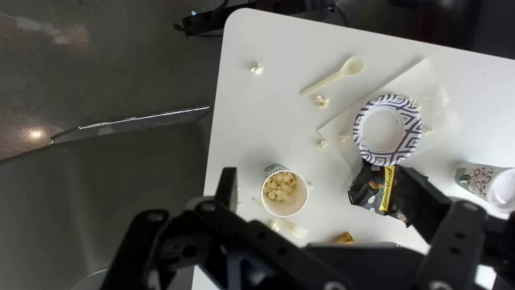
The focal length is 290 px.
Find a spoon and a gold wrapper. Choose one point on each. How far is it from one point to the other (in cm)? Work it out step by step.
Spoon: at (333, 76), depth: about 61.6 cm
Gold wrapper: at (344, 238), depth: about 68.2 cm
Difference across the image: about 36.1 cm
Depth difference = 68.2 - 61.6 = 6.6 cm
Distance = sqrt(difference across the image^2 + depth difference^2) = sqrt(36.1^2 + 6.6^2) = 36.7 cm
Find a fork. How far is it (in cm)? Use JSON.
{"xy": [293, 227], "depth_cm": 67.1}
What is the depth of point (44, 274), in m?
0.813
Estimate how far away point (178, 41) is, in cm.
129.2
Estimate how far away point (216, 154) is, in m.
0.623
